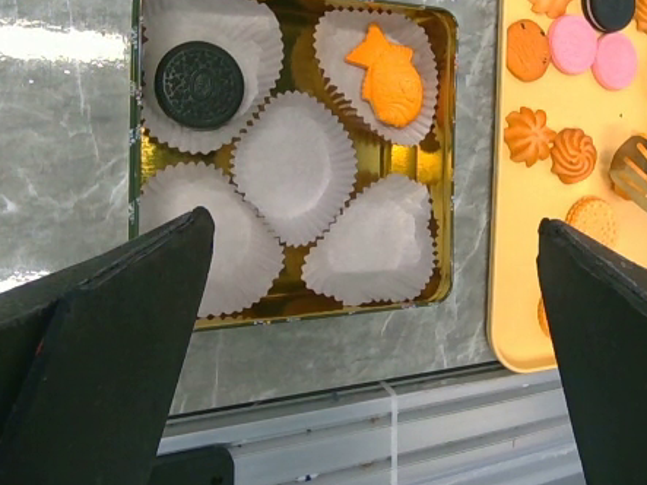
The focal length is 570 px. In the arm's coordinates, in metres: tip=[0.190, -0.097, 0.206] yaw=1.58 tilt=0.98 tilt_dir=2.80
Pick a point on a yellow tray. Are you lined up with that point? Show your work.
Yellow tray: at (529, 196)
Spot straight below the gripper: (237, 195)
Gap right in the image ≈ 0.213 m
Gap up in the image ≈ -0.004 m
Image right, in the arm's axes = (cos(yaw), sin(yaw)) = (cos(1.58), sin(1.58)) = (-0.009, 1.000)
Image up, in the arm's axes = (-sin(yaw), cos(yaw)) = (-1.000, -0.009)
Move = gap right × image right + gap up × image up = 0.213 × (-0.009, 1.000) + (-0.004) × (-1.000, -0.009) = (0.002, 0.213) m
Goal = tip + move = (0.190, -0.097) + (0.002, 0.213) = (0.192, 0.116) m
Length of the move = √(0.002² + 0.213²) = 0.213 m
Lined up (within 0.02 m)? 0.213 ≥ 0.02, so no
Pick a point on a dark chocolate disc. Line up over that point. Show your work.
Dark chocolate disc: at (197, 79)
Spot straight below the gripper: (237, 195)
Gap right in the image ≈ -0.021 m
Gap up in the image ≈ 0.060 m
Image right, in the arm's axes = (cos(yaw), sin(yaw)) = (cos(1.58), sin(1.58)) = (-0.009, 1.000)
Image up, in the arm's axes = (-sin(yaw), cos(yaw)) = (-1.000, -0.009)
Move = gap right × image right + gap up × image up = -0.021 × (-0.009, 1.000) + 0.060 × (-1.000, -0.009) = (-0.060, -0.022) m
Goal = tip + move = (0.190, -0.097) + (-0.060, -0.022) = (0.130, -0.119) m
Length of the move = √((-0.060)² + (-0.022)²) = 0.064 m
Lined up already (within 0.02 m)? 0.064 ≥ 0.02, so no
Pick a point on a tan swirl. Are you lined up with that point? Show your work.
Tan swirl: at (574, 152)
Spot straight below the gripper: (237, 195)
Gap right in the image ≈ 0.245 m
Gap up in the image ≈ 0.029 m
Image right, in the arm's axes = (cos(yaw), sin(yaw)) = (cos(1.58), sin(1.58)) = (-0.009, 1.000)
Image up, in the arm's axes = (-sin(yaw), cos(yaw)) = (-1.000, -0.009)
Move = gap right × image right + gap up × image up = 0.245 × (-0.009, 1.000) + 0.029 × (-1.000, -0.009) = (-0.031, 0.245) m
Goal = tip + move = (0.190, -0.097) + (-0.031, 0.245) = (0.159, 0.148) m
Length of the move = √((-0.031)² + 0.245²) = 0.247 m
Lined up (within 0.02 m)? 0.247 ≥ 0.02, so no
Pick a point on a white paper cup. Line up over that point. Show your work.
White paper cup: at (246, 265)
Spot straight below the gripper: (237, 195)
Gap right in the image ≈ 0.005 m
Gap up in the image ≈ -0.037 m
Image right, in the arm's axes = (cos(yaw), sin(yaw)) = (cos(1.58), sin(1.58)) = (-0.009, 1.000)
Image up, in the arm's axes = (-sin(yaw), cos(yaw)) = (-1.000, -0.009)
Move = gap right × image right + gap up × image up = 0.005 × (-0.009, 1.000) + (-0.037) × (-1.000, -0.009) = (0.037, 0.005) m
Goal = tip + move = (0.190, -0.097) + (0.037, 0.005) = (0.227, -0.092) m
Length of the move = √(0.037² + 0.005²) = 0.037 m
Lined up already (within 0.02 m)? 0.037 ≥ 0.02, so no
